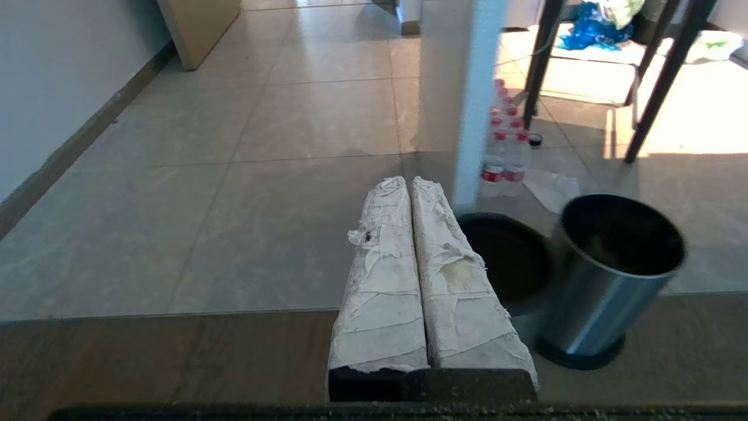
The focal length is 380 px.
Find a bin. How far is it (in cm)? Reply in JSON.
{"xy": [616, 243], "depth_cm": 74.9}
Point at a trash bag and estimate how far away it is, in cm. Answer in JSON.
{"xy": [593, 33], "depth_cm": 196.1}
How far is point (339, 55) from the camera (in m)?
2.014
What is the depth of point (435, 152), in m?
0.896
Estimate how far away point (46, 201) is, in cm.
123.7
